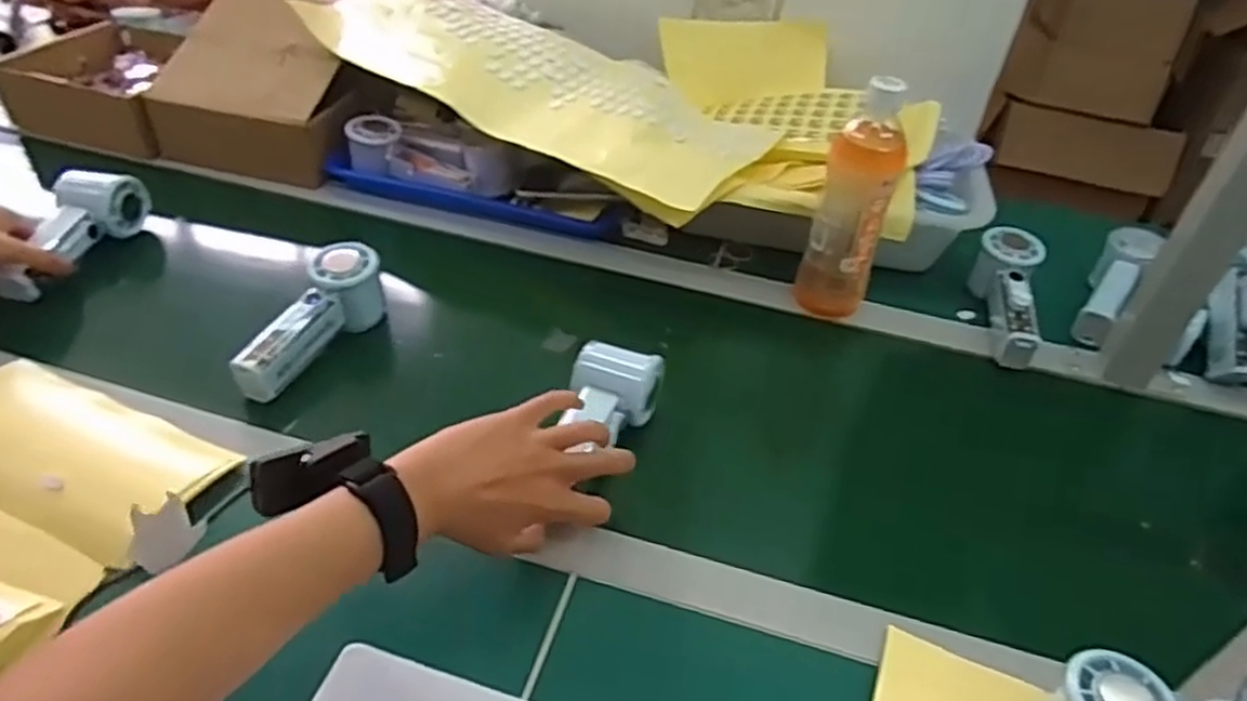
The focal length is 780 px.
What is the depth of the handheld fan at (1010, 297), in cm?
75.1
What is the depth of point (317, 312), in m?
0.623
